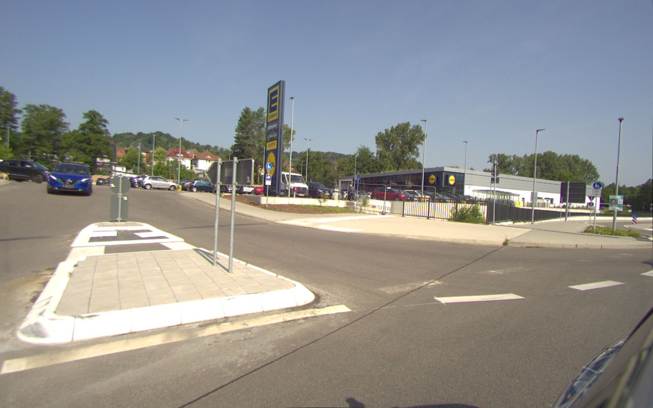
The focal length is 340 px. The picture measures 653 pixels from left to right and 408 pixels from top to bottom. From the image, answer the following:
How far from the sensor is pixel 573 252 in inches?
413

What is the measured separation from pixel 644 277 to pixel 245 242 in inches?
363

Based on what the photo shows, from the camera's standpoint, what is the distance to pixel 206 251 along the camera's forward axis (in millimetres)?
8110

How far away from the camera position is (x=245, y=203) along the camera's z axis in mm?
22248

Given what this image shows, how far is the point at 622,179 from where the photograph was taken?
19.2 m

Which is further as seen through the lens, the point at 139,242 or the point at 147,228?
the point at 147,228

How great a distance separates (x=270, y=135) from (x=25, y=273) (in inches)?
796

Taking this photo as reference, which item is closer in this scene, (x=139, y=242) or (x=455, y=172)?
(x=139, y=242)

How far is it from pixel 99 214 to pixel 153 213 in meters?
2.03

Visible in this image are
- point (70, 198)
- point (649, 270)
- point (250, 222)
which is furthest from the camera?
point (70, 198)

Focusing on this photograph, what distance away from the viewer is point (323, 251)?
8.81 metres

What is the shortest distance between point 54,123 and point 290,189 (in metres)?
78.7

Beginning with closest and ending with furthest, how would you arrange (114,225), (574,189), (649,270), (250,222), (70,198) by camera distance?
(649,270) → (114,225) → (250,222) → (70,198) → (574,189)

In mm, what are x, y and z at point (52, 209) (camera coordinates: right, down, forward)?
(-10719, 376, 13447)

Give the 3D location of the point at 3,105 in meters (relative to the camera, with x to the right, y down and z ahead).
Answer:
(-70.51, -20.17, 74.83)

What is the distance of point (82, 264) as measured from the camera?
5.57 metres

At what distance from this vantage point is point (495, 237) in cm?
1272

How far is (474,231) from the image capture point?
47.2ft

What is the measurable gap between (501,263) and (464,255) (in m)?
1.09

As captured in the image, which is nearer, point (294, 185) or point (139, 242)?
point (139, 242)

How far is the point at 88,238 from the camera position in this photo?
8.57 m

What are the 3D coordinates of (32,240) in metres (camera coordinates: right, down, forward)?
(-7.13, 0.95, 8.32)

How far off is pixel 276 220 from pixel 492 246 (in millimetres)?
8793
